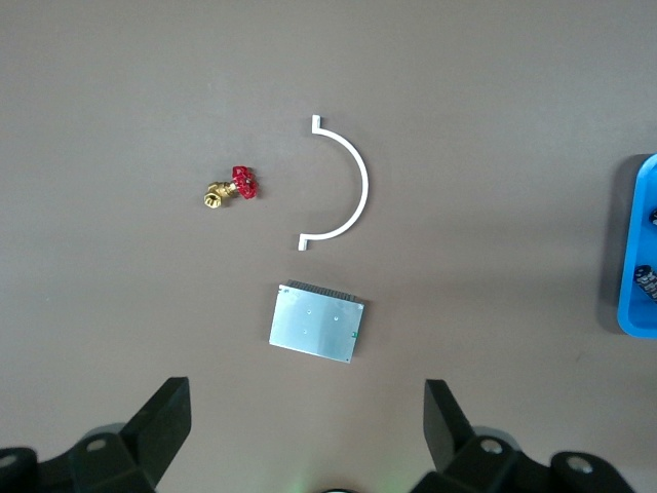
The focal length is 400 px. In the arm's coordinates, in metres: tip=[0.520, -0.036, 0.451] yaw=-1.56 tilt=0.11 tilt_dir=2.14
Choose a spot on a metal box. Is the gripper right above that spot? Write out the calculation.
Metal box: at (316, 323)
Spot straight below the gripper: (354, 247)
Offset right in the picture ≈ -0.056 m
Offset up in the picture ≈ -0.111 m
Picture right, in the arm's axes = (cos(yaw), sin(yaw)) = (cos(-1.56), sin(-1.56)) = (0.011, -1.000)
Picture up, in the arm's axes = (-sin(yaw), cos(yaw)) = (1.000, 0.011)
Move = offset right × picture right + offset up × picture up = -0.056 × (0.011, -1.000) + (-0.111) × (1.000, 0.011) = (-0.112, 0.055) m
Goal = tip + move = (0.520, -0.036) + (-0.112, 0.055) = (0.408, 0.019) m
Length of the move = √((-0.112)² + 0.055²) = 0.125 m
Lined up (within 0.02 m)? 0.125 ≥ 0.02, so no
